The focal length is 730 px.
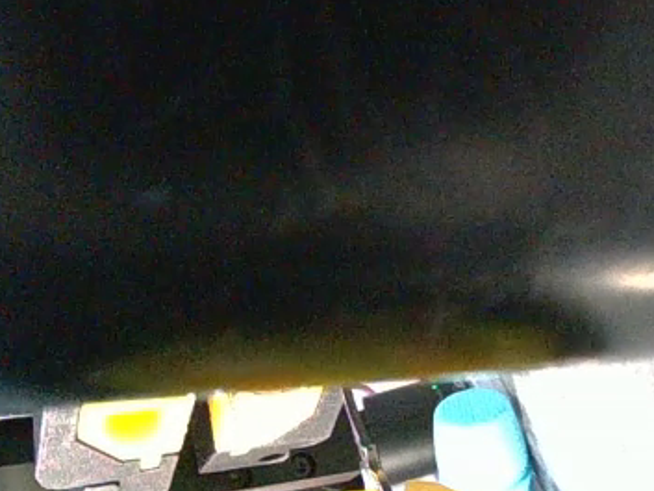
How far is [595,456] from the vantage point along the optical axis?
25.2 centimetres

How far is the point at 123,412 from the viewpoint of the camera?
0.430 feet

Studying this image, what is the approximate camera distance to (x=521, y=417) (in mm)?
347

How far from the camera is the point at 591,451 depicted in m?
0.255

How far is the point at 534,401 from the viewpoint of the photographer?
12.46 inches

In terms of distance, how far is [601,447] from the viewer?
243mm

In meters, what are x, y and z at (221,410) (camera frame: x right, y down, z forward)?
(-0.021, 0.033, 0.144)

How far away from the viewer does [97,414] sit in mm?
128

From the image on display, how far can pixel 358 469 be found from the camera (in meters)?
0.179

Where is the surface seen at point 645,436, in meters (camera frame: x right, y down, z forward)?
(0.093, 0.056, 0.204)

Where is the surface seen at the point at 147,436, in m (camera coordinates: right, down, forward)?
(-0.033, 0.035, 0.136)

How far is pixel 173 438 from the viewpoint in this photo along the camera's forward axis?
0.139 meters
